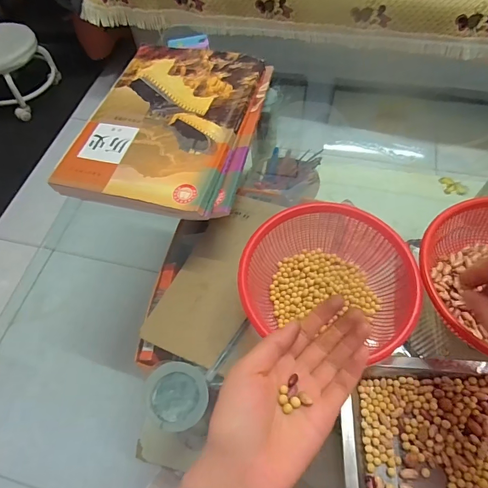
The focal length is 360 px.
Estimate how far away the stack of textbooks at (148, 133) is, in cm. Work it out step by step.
Endpoints: (197, 48), (146, 211)
Physical size ≈ 24.0 cm
Size in pixels = sqrt((197 - 146)^2 + (211 - 48)^2) = 171 px
Distance = focal length * physical size / size in pixels = 360 * 24.0 / 171 = 50.5 cm
